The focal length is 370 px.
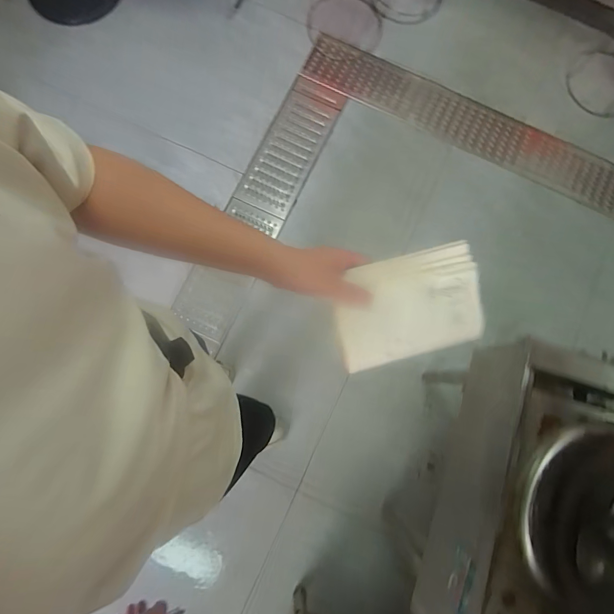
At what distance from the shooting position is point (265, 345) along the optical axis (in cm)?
147.3

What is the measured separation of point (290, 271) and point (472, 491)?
1260 millimetres

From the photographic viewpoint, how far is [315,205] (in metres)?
1.642

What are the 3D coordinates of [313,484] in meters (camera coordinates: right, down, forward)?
(0.029, 0.699, 1.477)

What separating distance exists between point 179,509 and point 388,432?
122.7 cm

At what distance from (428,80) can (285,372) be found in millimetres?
1529

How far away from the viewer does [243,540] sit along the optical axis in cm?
150.2

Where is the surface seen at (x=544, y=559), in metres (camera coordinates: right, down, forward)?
(0.437, 0.463, 0.670)

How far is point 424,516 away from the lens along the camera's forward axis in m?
1.344

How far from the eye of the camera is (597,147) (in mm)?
1762

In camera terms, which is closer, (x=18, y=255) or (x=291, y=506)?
(x=18, y=255)

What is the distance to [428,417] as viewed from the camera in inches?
58.10

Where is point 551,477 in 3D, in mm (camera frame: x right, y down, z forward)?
(494, 343, 733)

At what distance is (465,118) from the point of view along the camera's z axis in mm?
1695

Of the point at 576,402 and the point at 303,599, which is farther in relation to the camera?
the point at 303,599

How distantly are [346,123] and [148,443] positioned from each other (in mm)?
1717

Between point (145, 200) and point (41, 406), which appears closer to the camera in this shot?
point (41, 406)

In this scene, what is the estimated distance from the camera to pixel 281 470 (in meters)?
1.453

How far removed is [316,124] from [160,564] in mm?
1959

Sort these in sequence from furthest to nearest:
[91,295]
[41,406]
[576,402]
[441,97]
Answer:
[441,97]
[576,402]
[91,295]
[41,406]

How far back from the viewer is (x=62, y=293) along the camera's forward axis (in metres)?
0.259

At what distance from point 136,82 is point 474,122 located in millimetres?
1595

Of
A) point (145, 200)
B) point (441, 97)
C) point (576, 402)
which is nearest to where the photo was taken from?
point (145, 200)
